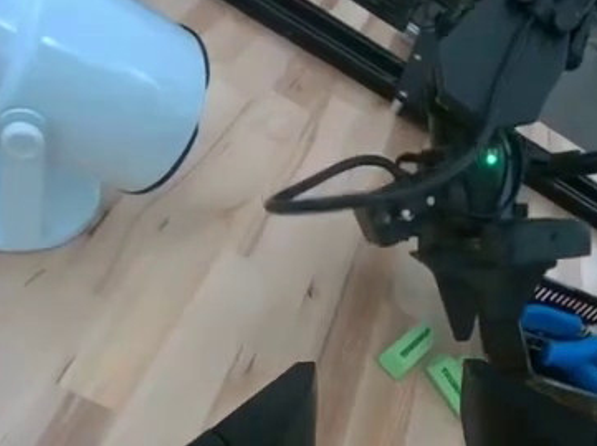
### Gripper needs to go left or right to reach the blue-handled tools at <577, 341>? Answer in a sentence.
With respect to the fingers, the blue-handled tools at <577, 341> is located on the right.

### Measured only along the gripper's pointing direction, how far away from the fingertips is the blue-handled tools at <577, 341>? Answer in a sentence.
Projected onto the approach axis, the distance from the fingertips to the blue-handled tools at <577, 341> comes to 12 inches.

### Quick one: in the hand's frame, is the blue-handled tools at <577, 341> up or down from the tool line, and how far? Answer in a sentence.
The gripper's vertical error to the blue-handled tools at <577, 341>, expressed in its own frame, is 5 inches down.

